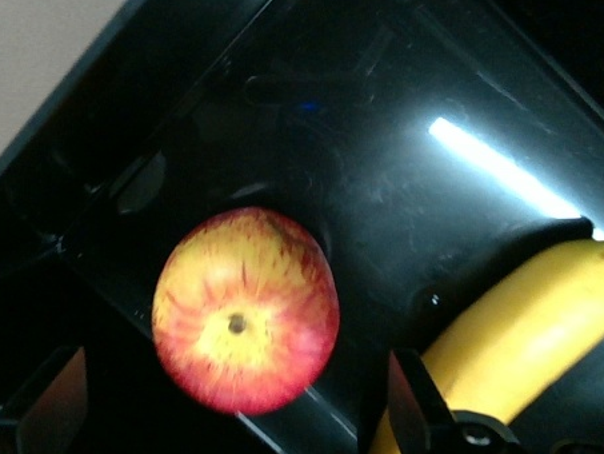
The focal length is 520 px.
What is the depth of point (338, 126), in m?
0.23
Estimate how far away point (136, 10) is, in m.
0.13
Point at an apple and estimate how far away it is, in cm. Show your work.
Location: (246, 305)
Endpoints: (163, 269), (330, 353)
Size in pixels = √((330 - 163)² + (353 - 269)²) = 187 px
Physical size ≈ 6.6 cm
Distance from the camera = focal length × physical size / size in pixels = 520 × 6.6 / 187 = 18.4 cm
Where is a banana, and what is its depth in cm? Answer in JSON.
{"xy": [560, 303], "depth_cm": 19.8}
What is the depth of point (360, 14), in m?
0.22
